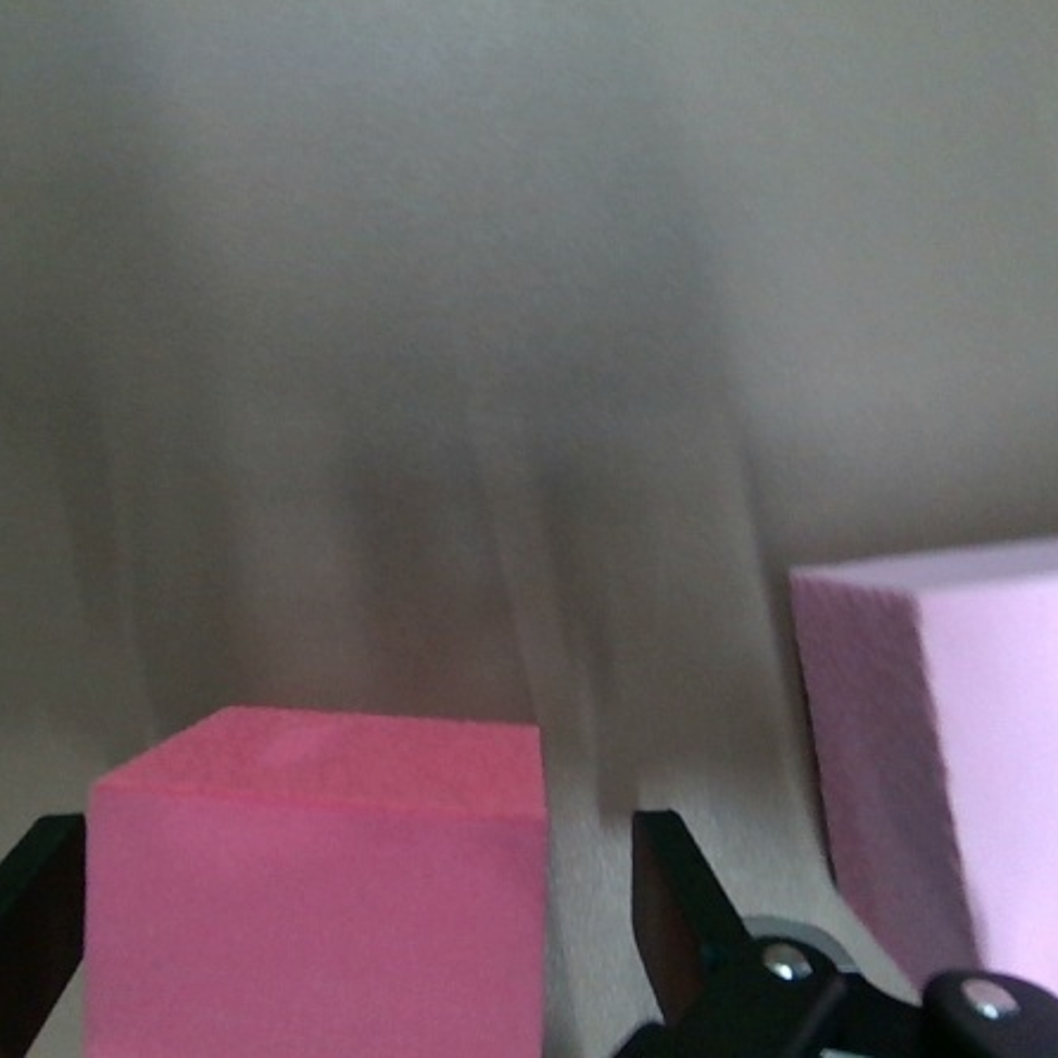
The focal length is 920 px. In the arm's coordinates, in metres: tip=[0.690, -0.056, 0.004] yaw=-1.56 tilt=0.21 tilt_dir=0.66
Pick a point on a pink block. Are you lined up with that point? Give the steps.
Pink block: at (315, 885)
Spot straight below the gripper: (363, 826)
Offset right in the picture ~ 0.004 m
Offset up in the picture ~ 0.010 m (measured parallel to the ground, though from here the point appears below the landing spot)
Picture right, in the arm's axes = (cos(yaw), sin(yaw)) = (cos(-1.56), sin(-1.56)) = (0.011, -1.000)
Picture up, in the arm's axes = (-sin(yaw), cos(yaw)) = (1.000, 0.011)
Move = offset right * picture right + offset up * picture up = 0.004 * (0.011, -1.000) + 0.010 * (1.000, 0.011) = (0.010, -0.004) m
Goal = tip + move = (0.690, -0.056) + (0.010, -0.004) = (0.700, -0.060) m
Distance to move = sqrt(0.010**2 + (-0.004)**2) = 0.011 m
Lined up (within 0.02 m)? 0.011 < 0.02, so yes
